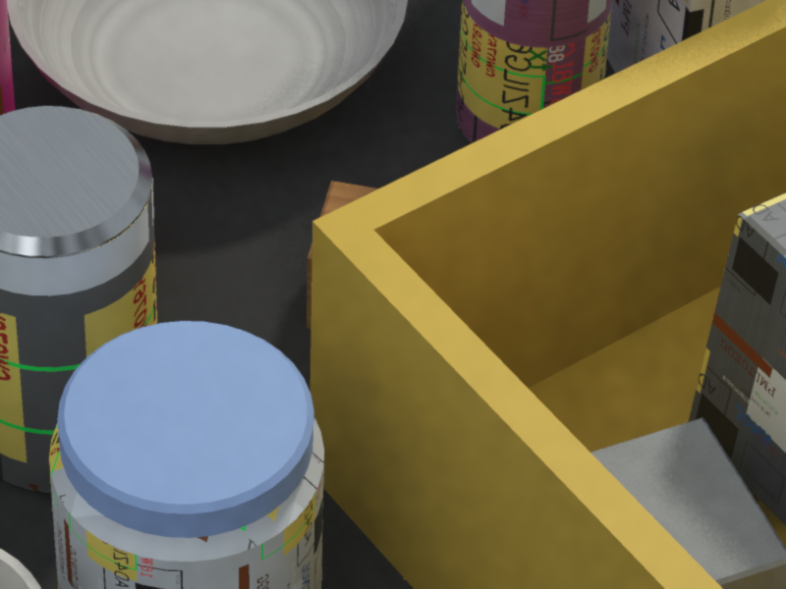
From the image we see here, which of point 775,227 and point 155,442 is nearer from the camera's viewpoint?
point 155,442

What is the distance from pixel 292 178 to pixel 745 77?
19.1 centimetres

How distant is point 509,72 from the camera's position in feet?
3.978

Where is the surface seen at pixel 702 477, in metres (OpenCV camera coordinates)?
(0.099, 0.059, 1.099)

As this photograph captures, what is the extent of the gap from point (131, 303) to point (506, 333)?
134 mm

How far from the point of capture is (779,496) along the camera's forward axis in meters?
1.123

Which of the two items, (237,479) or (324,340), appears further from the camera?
(324,340)

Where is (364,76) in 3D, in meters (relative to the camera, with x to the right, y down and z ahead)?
(-0.010, -0.078, 1.226)

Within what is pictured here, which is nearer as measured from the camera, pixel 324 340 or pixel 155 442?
pixel 155 442

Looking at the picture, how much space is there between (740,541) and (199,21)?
33.1cm

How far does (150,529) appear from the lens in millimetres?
1006

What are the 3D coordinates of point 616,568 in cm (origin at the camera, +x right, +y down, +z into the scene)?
(6.4, 7.9, 98.6)

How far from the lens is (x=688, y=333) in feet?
3.909

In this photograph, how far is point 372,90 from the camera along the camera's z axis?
127.5 centimetres

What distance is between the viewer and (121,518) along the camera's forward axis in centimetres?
100.7

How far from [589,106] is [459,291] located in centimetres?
7.3

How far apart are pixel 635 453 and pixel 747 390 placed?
4.4 cm

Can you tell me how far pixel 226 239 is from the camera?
1.220 metres

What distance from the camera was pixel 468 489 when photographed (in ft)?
3.438

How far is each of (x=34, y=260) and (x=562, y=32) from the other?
23.8cm

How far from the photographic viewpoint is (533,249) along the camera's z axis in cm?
112.0
